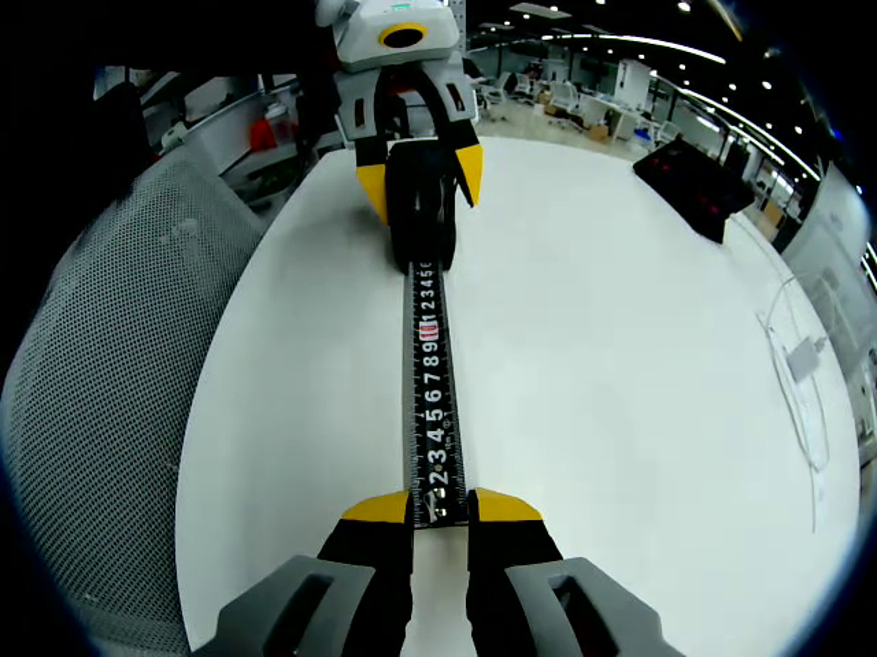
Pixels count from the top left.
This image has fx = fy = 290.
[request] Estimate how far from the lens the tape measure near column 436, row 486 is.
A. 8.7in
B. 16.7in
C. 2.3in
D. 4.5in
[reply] D
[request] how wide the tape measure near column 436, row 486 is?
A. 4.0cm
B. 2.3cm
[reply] B
